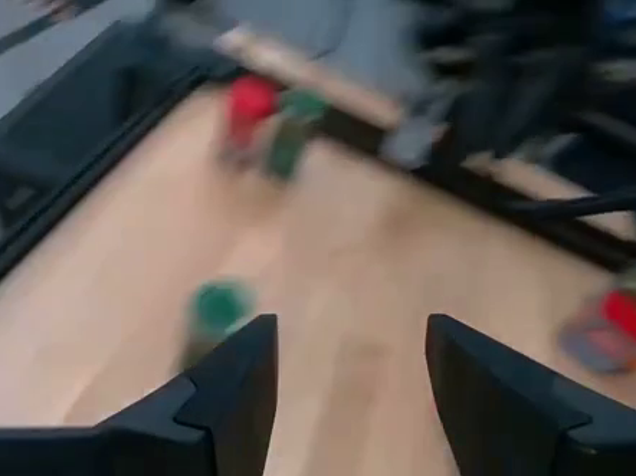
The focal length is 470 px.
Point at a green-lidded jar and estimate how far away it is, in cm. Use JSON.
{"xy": [302, 107], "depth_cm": 50.4}
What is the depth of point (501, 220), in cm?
66.8
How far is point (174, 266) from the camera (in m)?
0.456
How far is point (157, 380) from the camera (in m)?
0.387
